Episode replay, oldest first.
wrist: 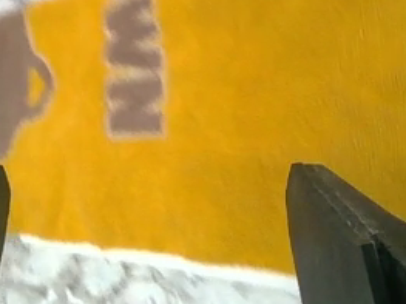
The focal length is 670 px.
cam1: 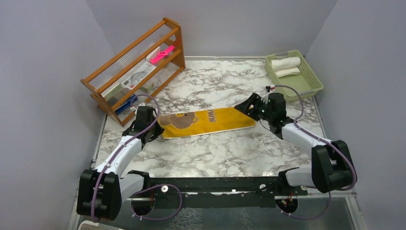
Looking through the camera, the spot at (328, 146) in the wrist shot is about 228 millimetres away.
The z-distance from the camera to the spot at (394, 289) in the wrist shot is 87 millimetres.
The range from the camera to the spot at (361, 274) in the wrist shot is 97 millimetres.
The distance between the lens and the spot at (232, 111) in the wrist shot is 255 millimetres.
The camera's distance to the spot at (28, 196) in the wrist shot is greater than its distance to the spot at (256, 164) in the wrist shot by 119 millimetres.
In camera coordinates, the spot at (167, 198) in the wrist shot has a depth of 287 millimetres.
